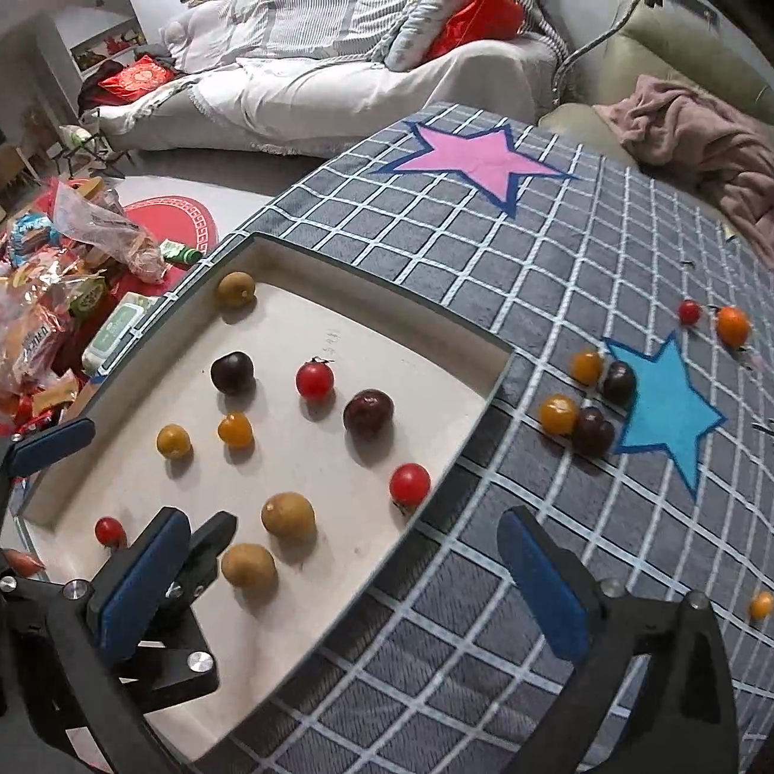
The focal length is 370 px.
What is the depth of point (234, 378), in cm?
21.6
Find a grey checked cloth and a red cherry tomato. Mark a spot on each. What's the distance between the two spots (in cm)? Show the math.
Grey checked cloth: at (439, 673), depth ≈ 14.9 cm
Red cherry tomato: at (409, 487), depth ≈ 17.6 cm
Gap in the image plane ≈ 10.0 cm
Depth gap = 17.6 - 14.9 = 2.7 cm
Distance = sqrt(gap in the image plane^2 + depth gap^2) = sqrt(10.0^2 + 2.7^2) = 10.4 cm
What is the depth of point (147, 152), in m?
1.809
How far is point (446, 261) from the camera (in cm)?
26.1
